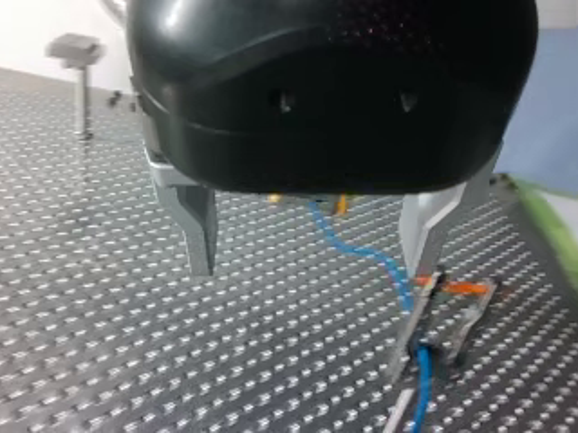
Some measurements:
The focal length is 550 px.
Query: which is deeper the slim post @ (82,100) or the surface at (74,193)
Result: the slim post @ (82,100)
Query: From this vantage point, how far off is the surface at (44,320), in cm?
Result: Approximately 37.7 cm.
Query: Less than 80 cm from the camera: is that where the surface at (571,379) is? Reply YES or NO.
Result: YES.
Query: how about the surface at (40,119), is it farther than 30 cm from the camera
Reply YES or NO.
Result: YES.
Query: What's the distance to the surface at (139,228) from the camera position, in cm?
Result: The camera is 49.6 cm from the surface at (139,228).
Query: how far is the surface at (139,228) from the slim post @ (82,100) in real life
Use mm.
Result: About 195 mm apart.
